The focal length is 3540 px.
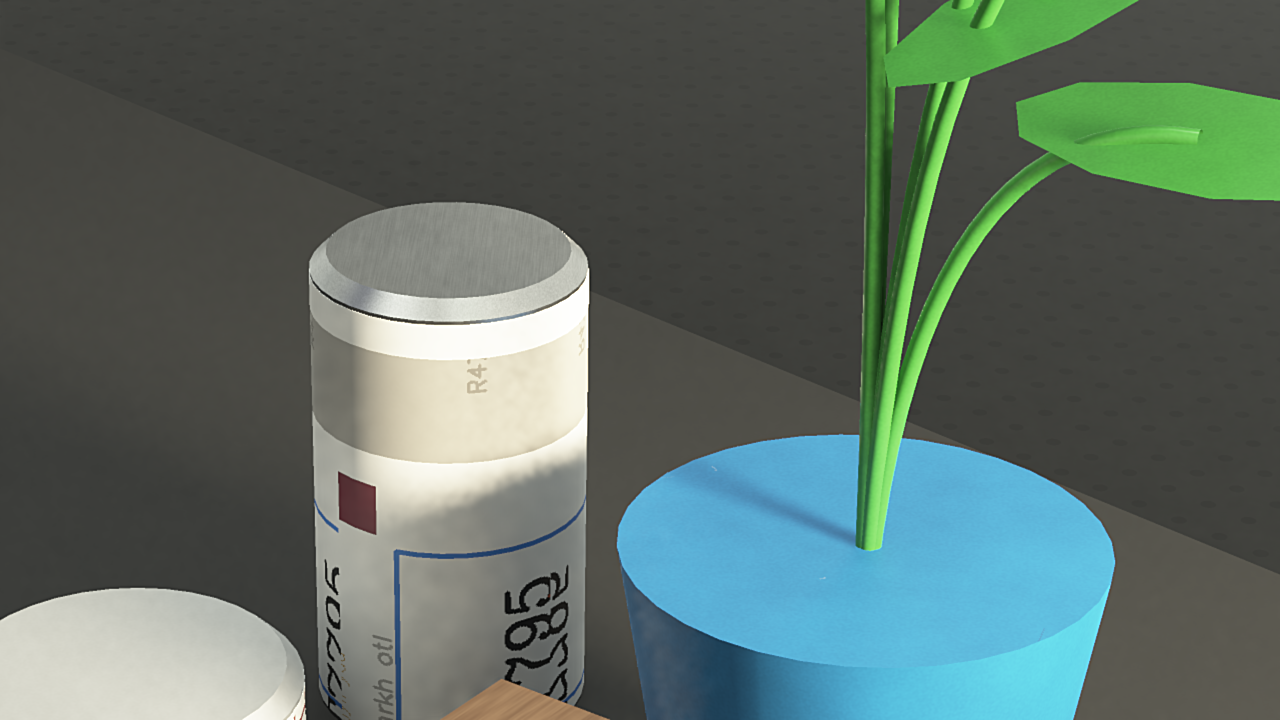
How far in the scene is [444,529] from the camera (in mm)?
831

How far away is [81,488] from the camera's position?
0.99m

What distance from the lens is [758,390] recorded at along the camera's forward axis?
1.05 m

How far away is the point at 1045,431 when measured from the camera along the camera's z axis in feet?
9.80

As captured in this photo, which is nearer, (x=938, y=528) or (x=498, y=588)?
(x=938, y=528)

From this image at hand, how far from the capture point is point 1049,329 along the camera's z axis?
125.12 inches

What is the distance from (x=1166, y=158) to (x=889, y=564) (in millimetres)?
115

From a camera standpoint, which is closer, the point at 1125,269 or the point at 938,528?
the point at 938,528

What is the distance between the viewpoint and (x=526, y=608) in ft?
2.78

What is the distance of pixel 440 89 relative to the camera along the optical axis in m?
3.71

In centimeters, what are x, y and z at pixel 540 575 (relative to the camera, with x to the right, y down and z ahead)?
(-2.4, 5.2, 84.7)

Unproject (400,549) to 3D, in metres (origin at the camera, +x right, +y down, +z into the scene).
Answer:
(-0.056, 0.045, 0.835)

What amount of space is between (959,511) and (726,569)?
59mm

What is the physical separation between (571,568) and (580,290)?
72 mm

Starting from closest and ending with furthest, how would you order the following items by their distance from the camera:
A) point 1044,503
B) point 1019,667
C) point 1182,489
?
point 1019,667 < point 1044,503 < point 1182,489

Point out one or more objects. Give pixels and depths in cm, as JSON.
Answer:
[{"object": "can", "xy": [448, 458], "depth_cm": 82.3}]

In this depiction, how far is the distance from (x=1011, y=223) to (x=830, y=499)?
104.16 inches

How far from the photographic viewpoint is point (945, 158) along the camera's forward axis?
355.3 cm
